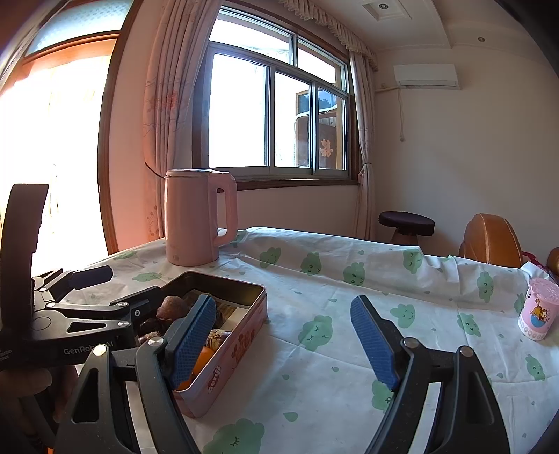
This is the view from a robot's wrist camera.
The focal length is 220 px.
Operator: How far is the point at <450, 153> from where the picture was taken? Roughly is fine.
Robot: about 1.63 meters
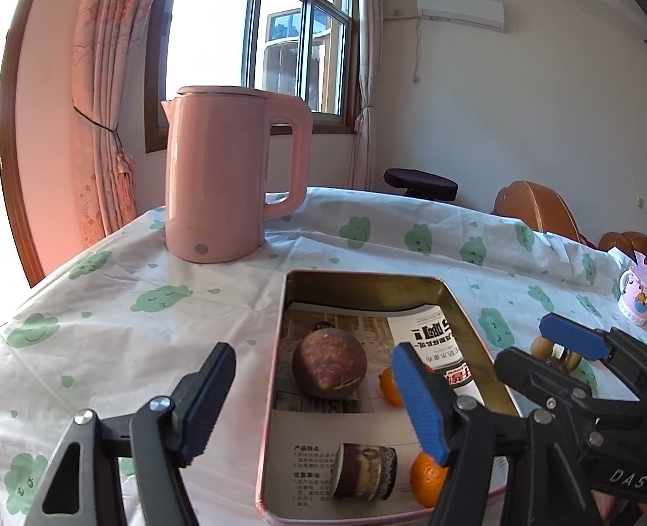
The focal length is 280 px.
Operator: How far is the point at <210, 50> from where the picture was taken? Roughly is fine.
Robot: about 0.93 meters
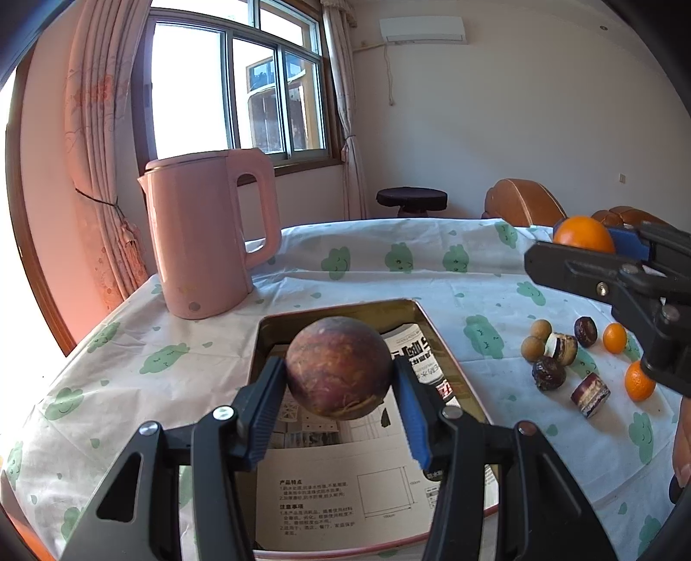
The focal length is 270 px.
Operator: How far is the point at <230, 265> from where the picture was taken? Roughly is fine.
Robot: about 0.33 meters
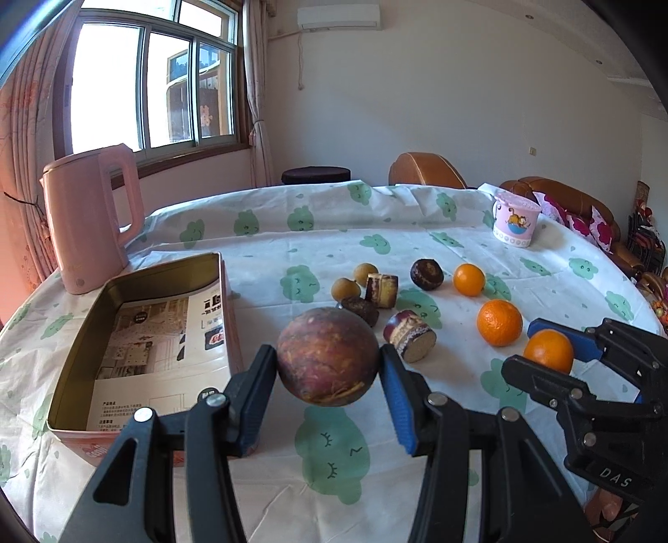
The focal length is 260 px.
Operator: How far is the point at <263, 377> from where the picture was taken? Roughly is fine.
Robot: about 0.10 meters
